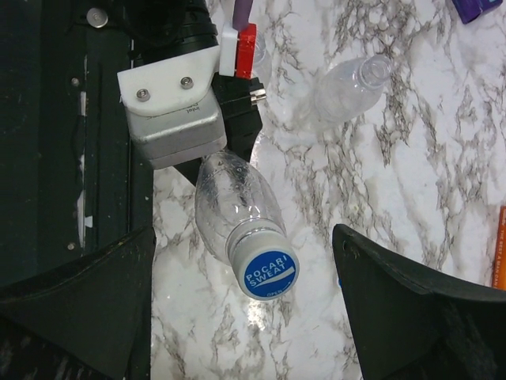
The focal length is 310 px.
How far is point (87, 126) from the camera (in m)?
0.455
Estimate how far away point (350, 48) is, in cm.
51.9
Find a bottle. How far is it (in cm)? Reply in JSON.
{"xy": [350, 89], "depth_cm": 32.9}
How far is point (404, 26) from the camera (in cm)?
53.6
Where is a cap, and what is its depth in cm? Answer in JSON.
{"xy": [264, 261], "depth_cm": 13.6}
